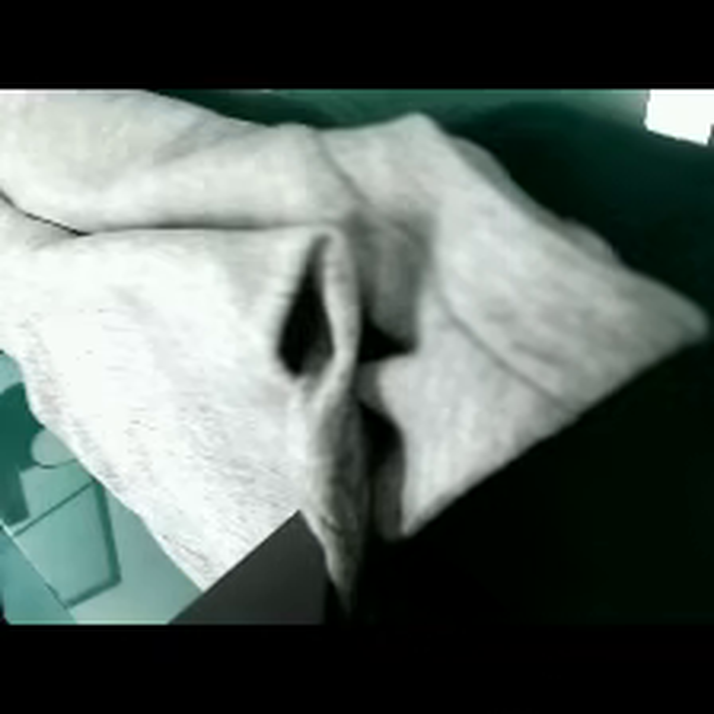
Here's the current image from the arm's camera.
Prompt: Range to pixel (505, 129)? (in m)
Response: 0.144

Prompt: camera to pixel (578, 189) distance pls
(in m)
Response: 0.138

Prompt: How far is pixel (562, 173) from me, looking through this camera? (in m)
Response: 0.139

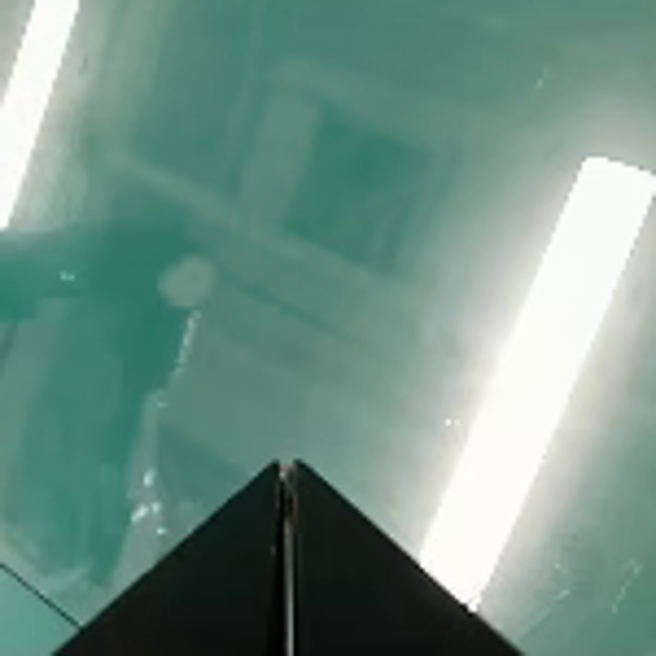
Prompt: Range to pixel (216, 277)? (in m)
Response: 0.461

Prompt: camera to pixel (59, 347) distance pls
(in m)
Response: 0.510

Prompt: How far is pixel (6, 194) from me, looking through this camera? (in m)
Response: 0.534

